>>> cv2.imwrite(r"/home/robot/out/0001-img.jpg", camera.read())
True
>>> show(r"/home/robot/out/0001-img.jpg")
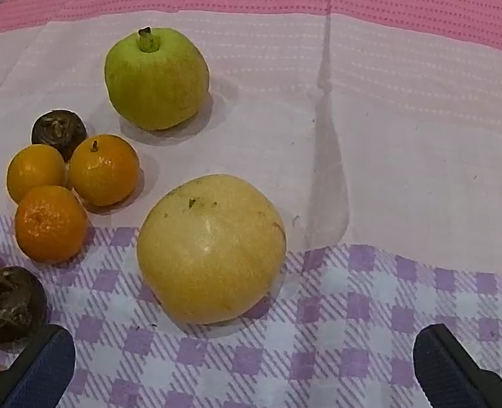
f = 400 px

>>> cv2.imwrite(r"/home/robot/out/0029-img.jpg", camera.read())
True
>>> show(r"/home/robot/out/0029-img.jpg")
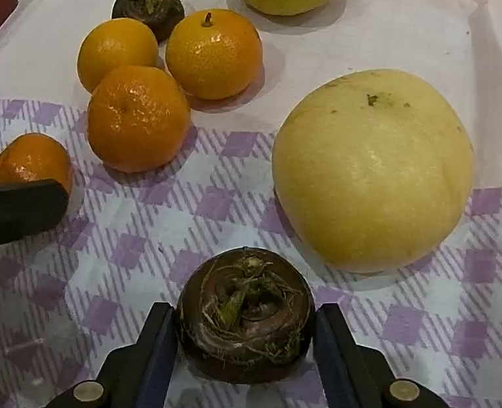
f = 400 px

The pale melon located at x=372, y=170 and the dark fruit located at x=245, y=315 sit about 0.052 metres from each other.
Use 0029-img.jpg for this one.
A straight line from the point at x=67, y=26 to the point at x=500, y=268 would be 0.257 metres long.
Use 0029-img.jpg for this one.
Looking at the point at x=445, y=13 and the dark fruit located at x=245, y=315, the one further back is the point at x=445, y=13.
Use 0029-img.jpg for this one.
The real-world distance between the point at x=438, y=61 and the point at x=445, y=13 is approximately 0.043 metres.
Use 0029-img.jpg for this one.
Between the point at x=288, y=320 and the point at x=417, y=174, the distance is 0.053 metres.
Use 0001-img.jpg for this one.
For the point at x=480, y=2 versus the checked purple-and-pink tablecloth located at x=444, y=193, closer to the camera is the checked purple-and-pink tablecloth located at x=444, y=193.
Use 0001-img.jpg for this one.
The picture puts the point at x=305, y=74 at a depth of 0.286 metres.
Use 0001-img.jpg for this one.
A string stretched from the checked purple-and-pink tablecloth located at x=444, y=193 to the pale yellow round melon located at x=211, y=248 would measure 0.148 metres.
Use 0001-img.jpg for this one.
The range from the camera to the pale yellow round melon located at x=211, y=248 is 0.154 metres.
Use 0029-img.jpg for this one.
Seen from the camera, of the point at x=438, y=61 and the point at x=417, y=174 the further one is the point at x=438, y=61.
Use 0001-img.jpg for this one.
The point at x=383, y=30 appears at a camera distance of 0.328 metres.
